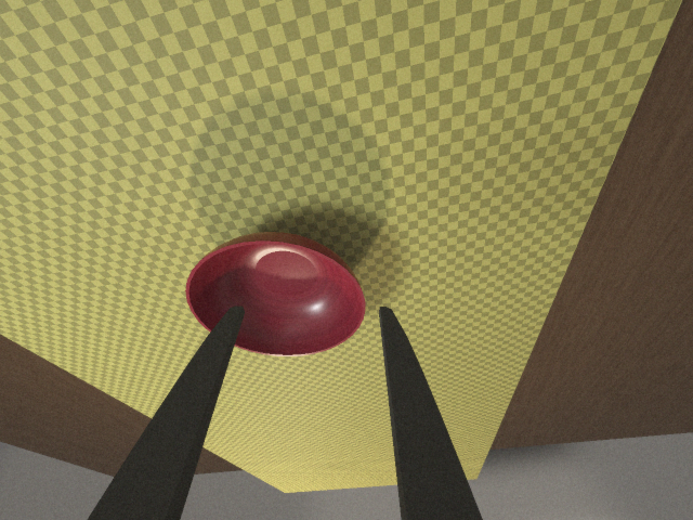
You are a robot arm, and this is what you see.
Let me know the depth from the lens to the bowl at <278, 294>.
33.6 cm
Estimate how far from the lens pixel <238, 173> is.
24.0 cm
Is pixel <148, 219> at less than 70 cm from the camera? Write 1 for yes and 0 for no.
1
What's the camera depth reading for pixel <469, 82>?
20.0 cm
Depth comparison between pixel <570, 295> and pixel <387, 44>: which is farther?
Pixel <570, 295>
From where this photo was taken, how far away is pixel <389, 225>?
27.9 cm
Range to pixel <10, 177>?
23.8 cm
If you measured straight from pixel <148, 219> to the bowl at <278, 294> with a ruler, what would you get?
15.3 cm
